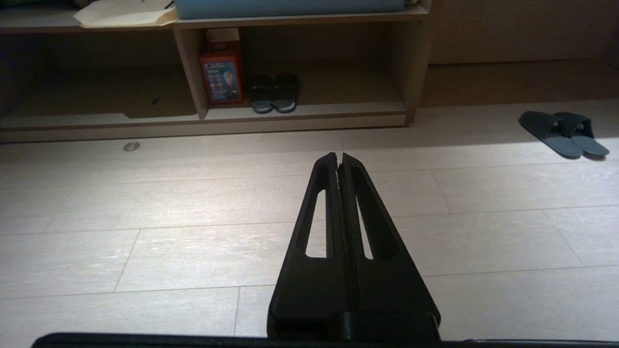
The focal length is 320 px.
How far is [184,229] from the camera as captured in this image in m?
0.92

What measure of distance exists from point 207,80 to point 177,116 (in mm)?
181

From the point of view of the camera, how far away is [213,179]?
1.07 metres

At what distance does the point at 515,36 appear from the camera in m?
1.56

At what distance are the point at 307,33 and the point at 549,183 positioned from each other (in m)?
1.16

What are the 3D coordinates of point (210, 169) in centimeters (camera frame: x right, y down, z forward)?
(-35.4, -2.6, 110.5)

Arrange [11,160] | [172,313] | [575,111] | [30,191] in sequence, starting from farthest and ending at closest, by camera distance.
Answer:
[575,111]
[11,160]
[30,191]
[172,313]

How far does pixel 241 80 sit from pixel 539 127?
1.18 m

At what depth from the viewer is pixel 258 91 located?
1.27 metres

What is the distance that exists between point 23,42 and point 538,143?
2.14 meters

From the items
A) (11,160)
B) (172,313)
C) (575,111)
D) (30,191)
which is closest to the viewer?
(172,313)

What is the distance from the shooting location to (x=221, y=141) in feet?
3.99

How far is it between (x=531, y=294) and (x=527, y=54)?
1.40m

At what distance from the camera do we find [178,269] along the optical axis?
2.710 ft

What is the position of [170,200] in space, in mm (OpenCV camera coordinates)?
(-447, 76, 1002)

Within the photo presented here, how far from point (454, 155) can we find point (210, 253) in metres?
0.90

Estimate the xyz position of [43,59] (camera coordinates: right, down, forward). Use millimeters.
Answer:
(-1224, -539, 1425)

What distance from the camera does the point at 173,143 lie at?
1.21 m

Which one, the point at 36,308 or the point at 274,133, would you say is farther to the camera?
the point at 274,133

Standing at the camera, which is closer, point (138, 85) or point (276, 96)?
point (276, 96)

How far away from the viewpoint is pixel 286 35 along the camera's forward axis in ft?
4.84

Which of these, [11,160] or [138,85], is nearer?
[11,160]

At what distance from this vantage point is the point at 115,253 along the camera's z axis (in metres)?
0.87
